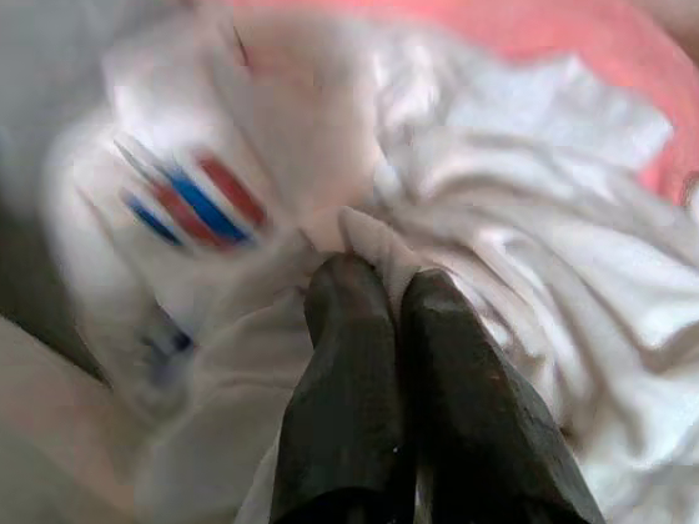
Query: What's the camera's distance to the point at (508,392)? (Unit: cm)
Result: 6
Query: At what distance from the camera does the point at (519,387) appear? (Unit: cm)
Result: 6
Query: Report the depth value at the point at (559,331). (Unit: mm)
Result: 103
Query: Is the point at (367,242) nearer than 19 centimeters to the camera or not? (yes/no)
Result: Yes
